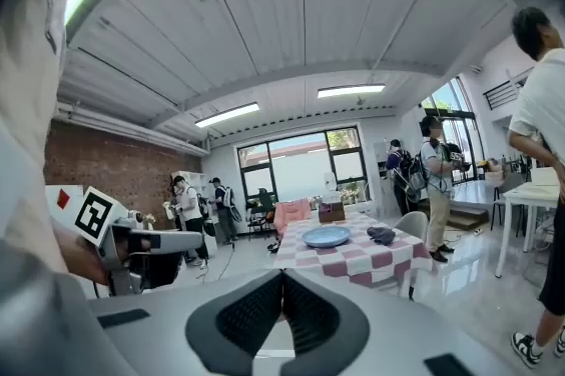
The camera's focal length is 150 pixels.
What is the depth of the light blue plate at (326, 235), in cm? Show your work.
Physical size ≈ 23.9 cm
Edge pixels: (303, 237), (349, 237)
Size in pixels = 349 − 303 = 46 px
Depth = focal length × physical size / size in pixels = 150 × 23.9 / 46 = 77.9 cm
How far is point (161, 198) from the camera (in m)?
2.663
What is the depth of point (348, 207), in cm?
374.7
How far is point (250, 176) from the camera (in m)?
4.425
